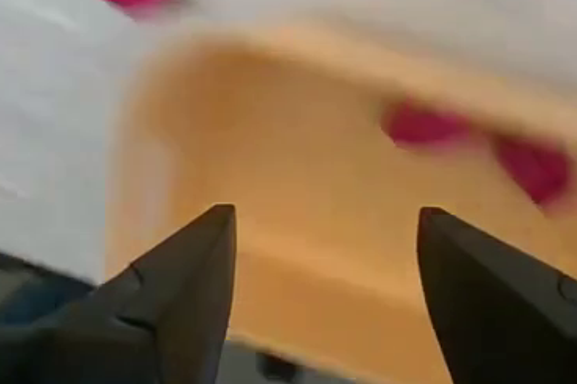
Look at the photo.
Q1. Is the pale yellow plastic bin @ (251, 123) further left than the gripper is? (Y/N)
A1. Y

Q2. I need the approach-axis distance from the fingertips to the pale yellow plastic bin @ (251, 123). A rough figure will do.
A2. Approximately 12 cm

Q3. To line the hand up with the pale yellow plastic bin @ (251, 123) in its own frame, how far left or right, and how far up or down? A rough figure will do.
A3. 2 cm to the left / 2 cm down

